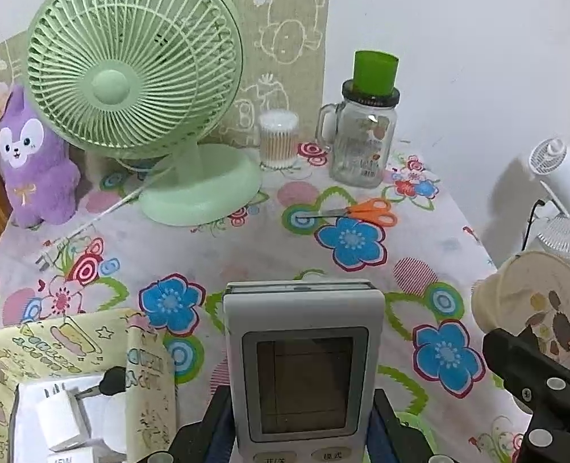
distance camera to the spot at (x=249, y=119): 21.2 in.
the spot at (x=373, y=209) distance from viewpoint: 17.6 in.
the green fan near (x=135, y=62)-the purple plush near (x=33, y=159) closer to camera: The green fan.
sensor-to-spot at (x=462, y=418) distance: 10.0 in.
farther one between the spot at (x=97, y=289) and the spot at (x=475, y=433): The spot at (x=97, y=289).
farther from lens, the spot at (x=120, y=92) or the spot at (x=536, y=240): The spot at (x=536, y=240).
